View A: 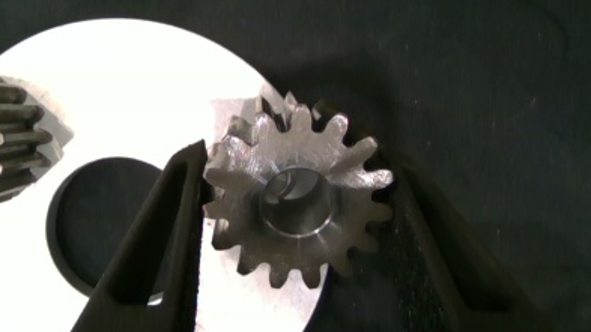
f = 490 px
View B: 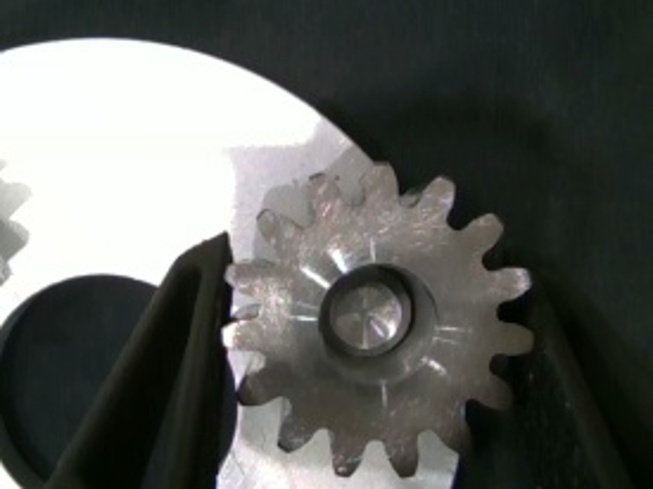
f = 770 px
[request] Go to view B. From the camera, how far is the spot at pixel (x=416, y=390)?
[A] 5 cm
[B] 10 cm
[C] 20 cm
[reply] B
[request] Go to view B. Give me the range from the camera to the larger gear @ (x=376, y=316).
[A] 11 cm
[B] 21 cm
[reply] A
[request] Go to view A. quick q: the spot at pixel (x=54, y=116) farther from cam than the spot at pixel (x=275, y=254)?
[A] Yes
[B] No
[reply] A
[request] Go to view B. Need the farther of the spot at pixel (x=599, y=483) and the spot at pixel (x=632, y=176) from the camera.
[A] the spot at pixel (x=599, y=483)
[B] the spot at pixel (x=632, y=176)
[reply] B
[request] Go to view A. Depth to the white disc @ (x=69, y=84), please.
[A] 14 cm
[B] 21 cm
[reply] A
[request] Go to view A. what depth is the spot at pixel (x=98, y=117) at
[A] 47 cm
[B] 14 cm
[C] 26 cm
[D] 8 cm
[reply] B
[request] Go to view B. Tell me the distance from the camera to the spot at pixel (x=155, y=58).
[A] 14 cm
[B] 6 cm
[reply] A
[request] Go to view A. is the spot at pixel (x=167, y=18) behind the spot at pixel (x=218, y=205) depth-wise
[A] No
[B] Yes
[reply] B
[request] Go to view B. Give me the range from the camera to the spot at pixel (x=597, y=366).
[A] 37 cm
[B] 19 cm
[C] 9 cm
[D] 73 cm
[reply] C
